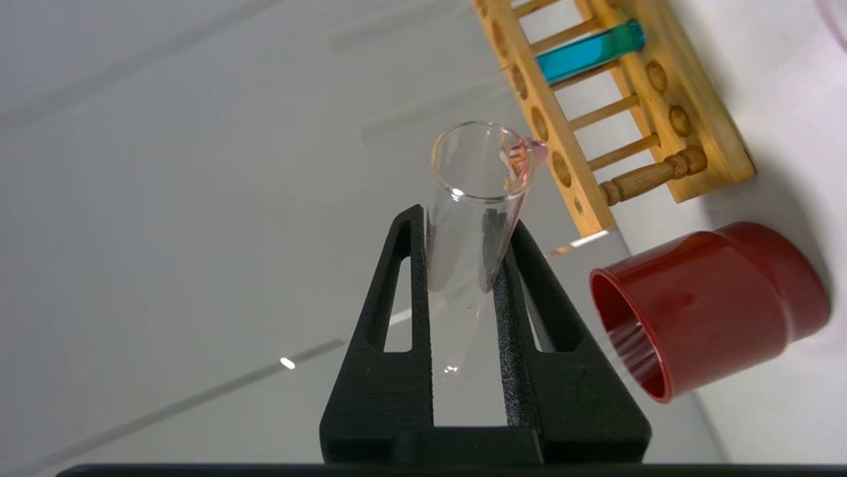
How wide is the dark red cup from the gripper's point of view? Report lengths in inches.
2.9 in
From where this photo was taken, how far away is the dark red cup? Report lengths in inches.
8.4 in
